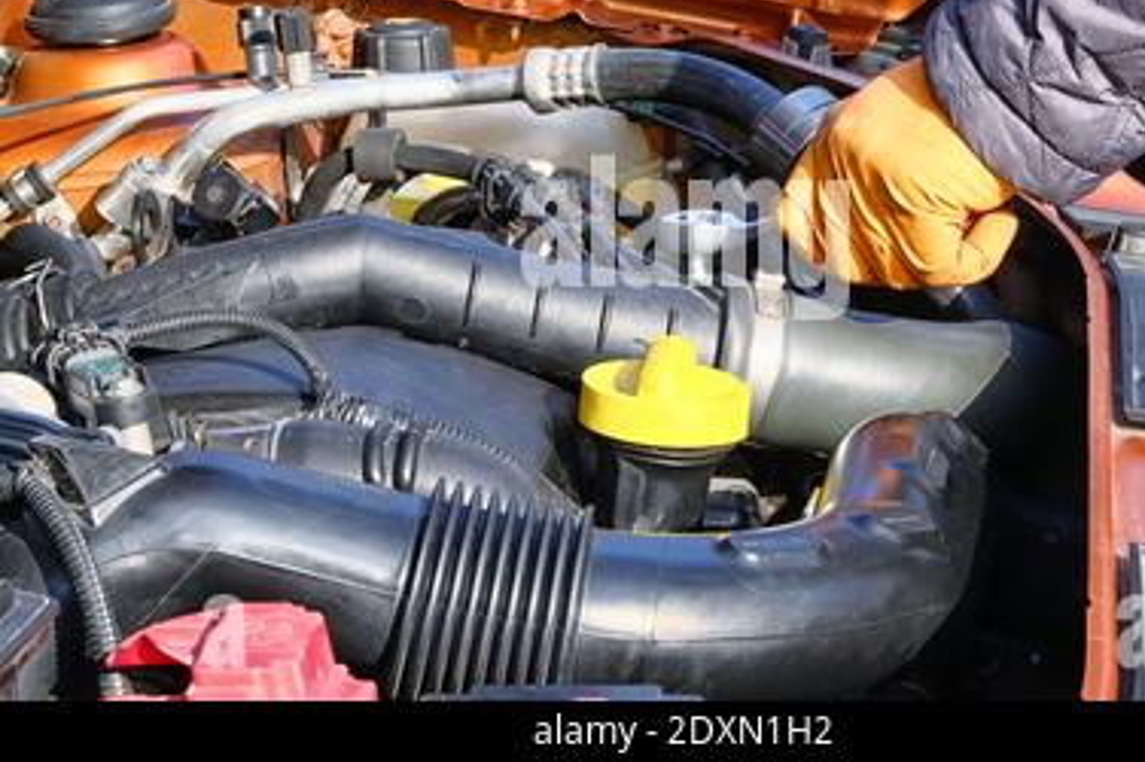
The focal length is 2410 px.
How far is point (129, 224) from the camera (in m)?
1.280
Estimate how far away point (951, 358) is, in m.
1.110
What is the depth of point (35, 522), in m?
0.882
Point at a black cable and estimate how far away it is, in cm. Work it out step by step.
Position in the image: (248, 327)
Edge pixels: (120, 327), (327, 367)
Size in the image = sqrt((327 - 120)^2 + (367 - 327)^2) = 211 px
True size: about 9.2 cm
Depth = focal length * true size / size in the image = 2410 * 9.2 / 211 = 105.1 cm
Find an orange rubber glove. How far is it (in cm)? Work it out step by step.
Position in the image: (896, 193)
Edge pixels: (814, 141), (1003, 257)
Size in the image = sqrt((1003 - 814)^2 + (257 - 141)^2) = 222 px
True size: about 10.7 cm
Depth = focal length * true size / size in the image = 2410 * 10.7 / 222 = 116.2 cm
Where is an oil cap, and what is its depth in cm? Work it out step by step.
Position in the image: (659, 434)
Edge pixels: (637, 528), (683, 339)
Size in the image = sqrt((683 - 637)^2 + (528 - 339)^2) = 195 px
True size: about 8.3 cm
Depth = focal length * true size / size in the image = 2410 * 8.3 / 195 = 102.6 cm
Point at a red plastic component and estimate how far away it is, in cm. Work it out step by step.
Position in the image: (245, 656)
Edge pixels: (120, 647), (373, 684)
Size in the image = sqrt((373 - 120)^2 + (684 - 647)^2) = 256 px
True size: about 8.8 cm
Depth = focal length * true size / size in the image = 2410 * 8.8 / 256 = 82.8 cm
